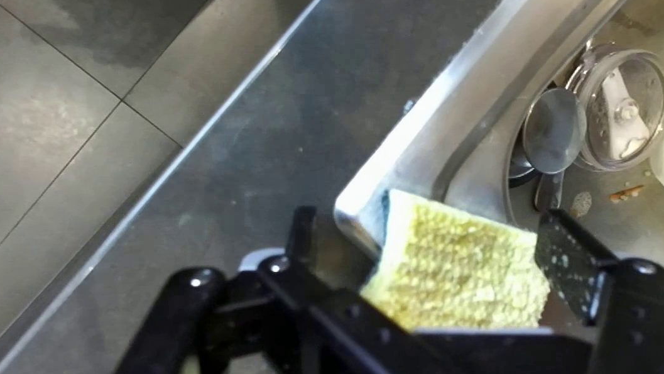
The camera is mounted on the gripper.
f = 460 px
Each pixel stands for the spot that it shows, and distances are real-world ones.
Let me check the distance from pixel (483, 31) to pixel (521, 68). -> 1.9 centimetres
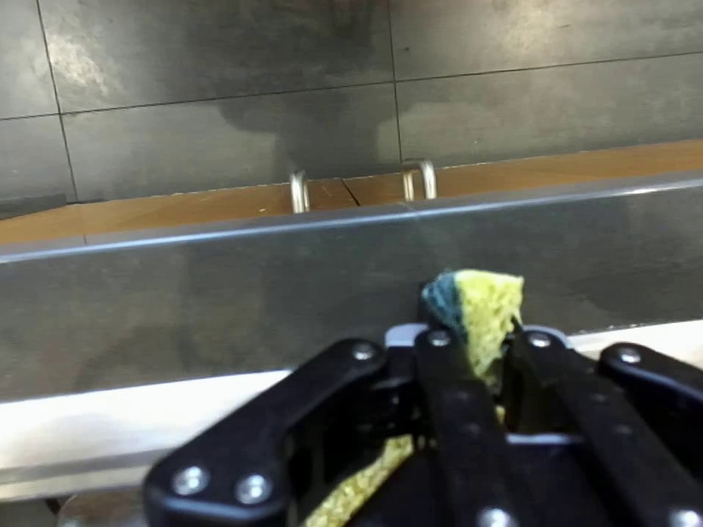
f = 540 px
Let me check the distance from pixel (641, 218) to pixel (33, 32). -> 108.3 centimetres
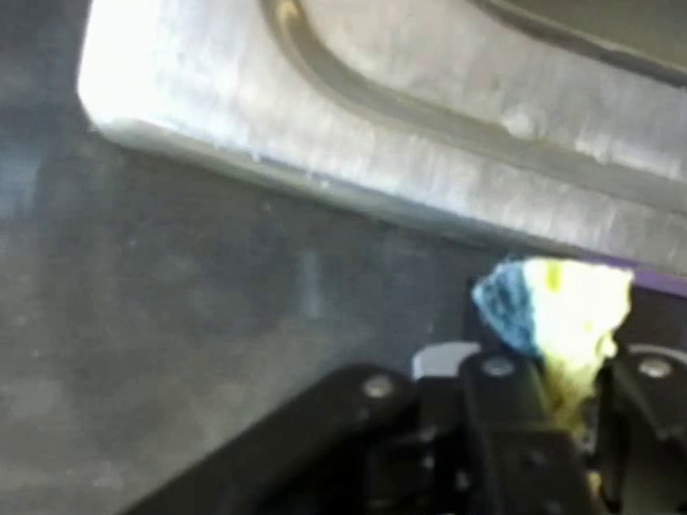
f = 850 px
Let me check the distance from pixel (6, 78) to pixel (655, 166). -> 12.8 centimetres
